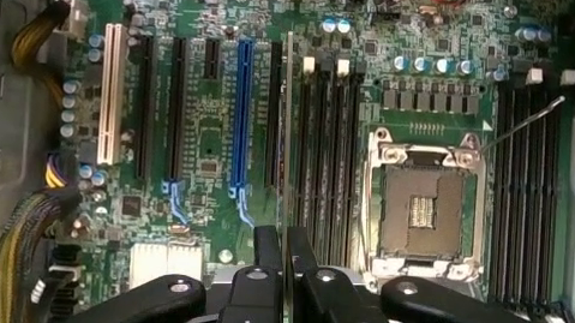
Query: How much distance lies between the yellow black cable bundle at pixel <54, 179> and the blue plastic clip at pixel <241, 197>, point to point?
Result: 0.108 metres.
